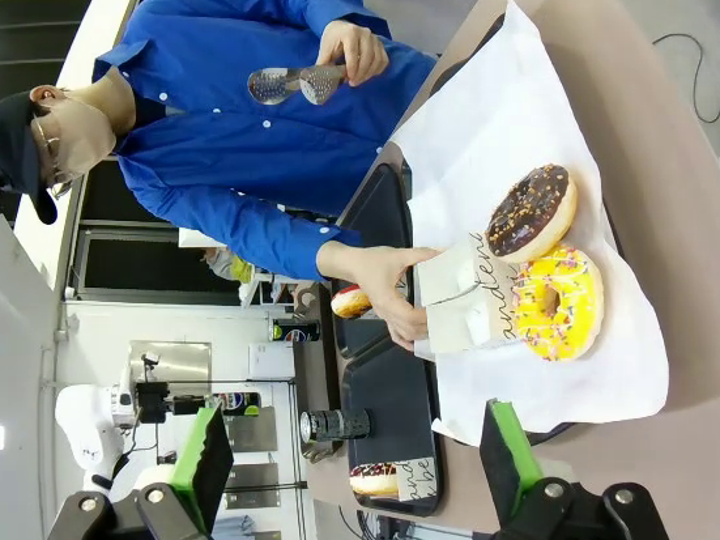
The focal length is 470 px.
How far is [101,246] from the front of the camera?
3.223m

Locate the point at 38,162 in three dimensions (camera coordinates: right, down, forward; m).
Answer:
(-0.489, -0.168, 0.594)

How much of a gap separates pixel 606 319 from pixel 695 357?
0.249ft

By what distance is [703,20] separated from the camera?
0.932 metres

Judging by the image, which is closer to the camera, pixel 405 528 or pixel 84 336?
pixel 405 528

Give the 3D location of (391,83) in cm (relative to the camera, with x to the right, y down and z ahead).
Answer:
(5.7, -33.2, 79.8)

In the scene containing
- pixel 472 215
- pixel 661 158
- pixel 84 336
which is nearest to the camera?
pixel 661 158

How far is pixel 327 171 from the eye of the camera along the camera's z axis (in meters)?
0.859

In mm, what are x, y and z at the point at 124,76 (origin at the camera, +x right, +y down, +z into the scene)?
(-406, -340, 707)

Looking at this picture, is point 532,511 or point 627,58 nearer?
point 532,511

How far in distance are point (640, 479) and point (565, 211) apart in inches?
8.38

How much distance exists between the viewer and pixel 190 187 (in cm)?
80.6

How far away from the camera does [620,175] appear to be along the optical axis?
1.091ft

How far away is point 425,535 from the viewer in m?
0.866

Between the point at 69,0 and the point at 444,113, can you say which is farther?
the point at 69,0

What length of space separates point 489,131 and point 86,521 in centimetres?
48.0

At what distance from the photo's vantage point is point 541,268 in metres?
0.356

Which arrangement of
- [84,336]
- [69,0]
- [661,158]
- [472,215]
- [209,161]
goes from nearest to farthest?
[661,158], [472,215], [209,161], [84,336], [69,0]

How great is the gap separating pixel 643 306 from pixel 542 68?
8.22 inches

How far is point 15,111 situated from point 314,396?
2.809ft

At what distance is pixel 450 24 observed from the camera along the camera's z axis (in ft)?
6.584

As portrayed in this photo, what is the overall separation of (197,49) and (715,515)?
34.48 inches

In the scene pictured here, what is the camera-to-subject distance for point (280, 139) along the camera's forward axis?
0.798m
